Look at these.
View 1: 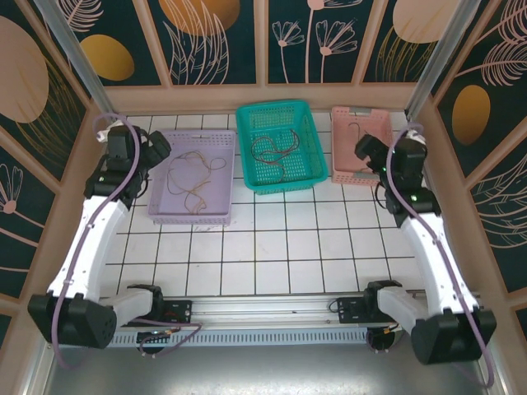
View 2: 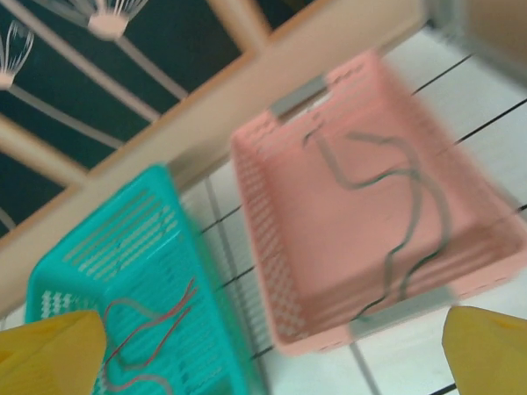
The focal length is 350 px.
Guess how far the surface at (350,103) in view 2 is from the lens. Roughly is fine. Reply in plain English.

Somewhere near 456 millimeters.

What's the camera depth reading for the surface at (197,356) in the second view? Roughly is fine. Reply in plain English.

Roughly 408 millimeters from the viewpoint.

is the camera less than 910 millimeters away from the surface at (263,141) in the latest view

yes

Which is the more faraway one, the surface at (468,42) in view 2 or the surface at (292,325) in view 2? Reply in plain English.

My answer is the surface at (468,42) in view 2.

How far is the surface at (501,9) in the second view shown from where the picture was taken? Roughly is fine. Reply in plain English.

Depth: 416 millimeters.

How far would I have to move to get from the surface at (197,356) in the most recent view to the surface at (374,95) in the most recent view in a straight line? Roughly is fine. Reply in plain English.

Around 390 millimeters, point to point.

